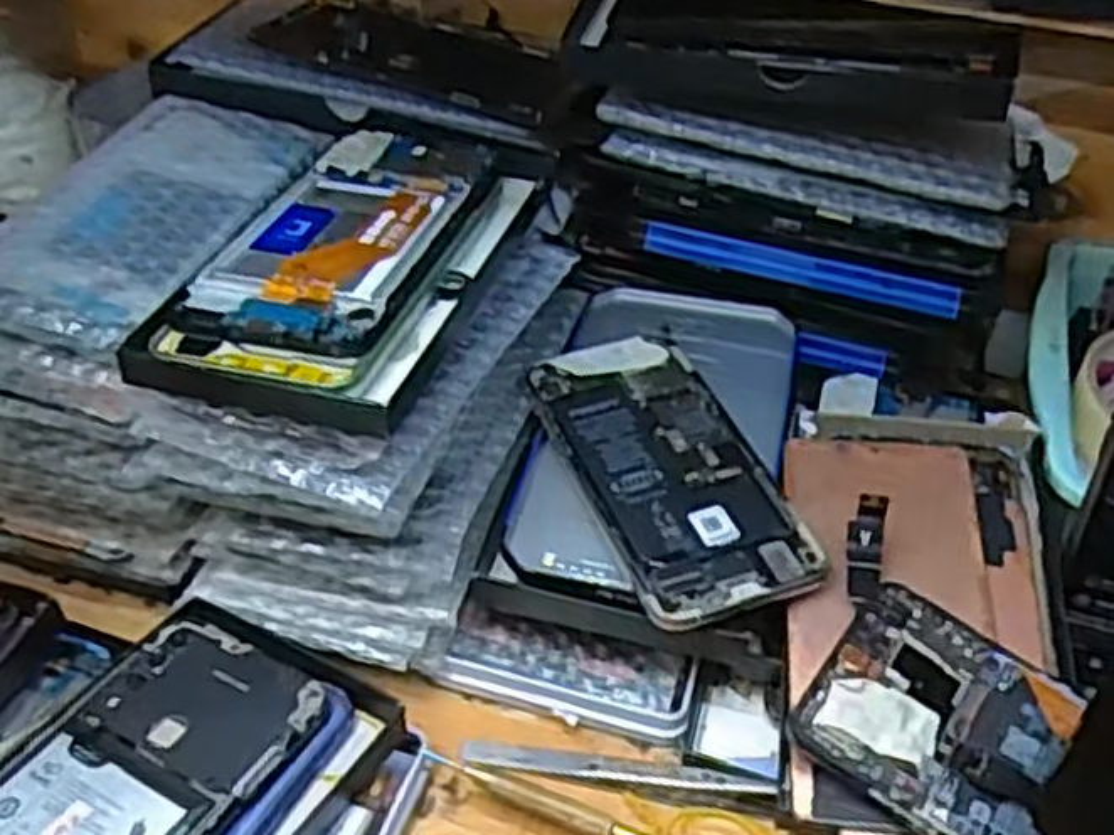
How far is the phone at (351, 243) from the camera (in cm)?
44.7
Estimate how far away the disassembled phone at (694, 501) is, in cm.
45.4
